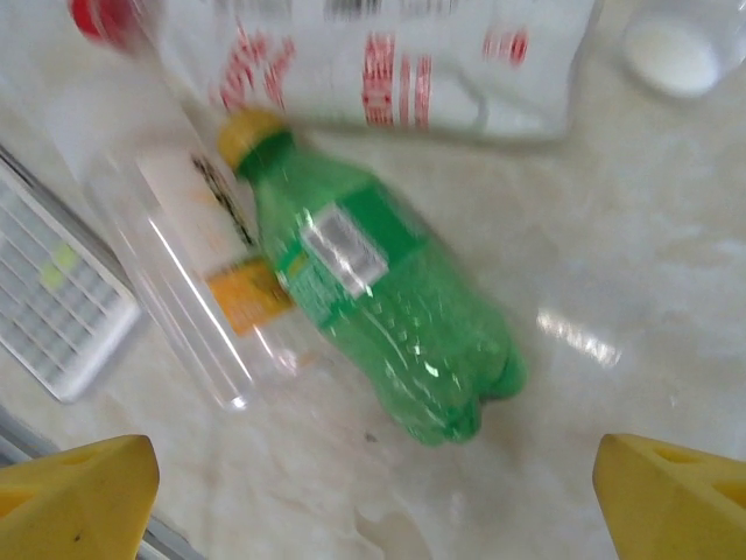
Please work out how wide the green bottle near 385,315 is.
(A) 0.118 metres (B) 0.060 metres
B
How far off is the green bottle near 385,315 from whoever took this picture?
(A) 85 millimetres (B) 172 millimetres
B
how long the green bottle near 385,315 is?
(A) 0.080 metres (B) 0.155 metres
B
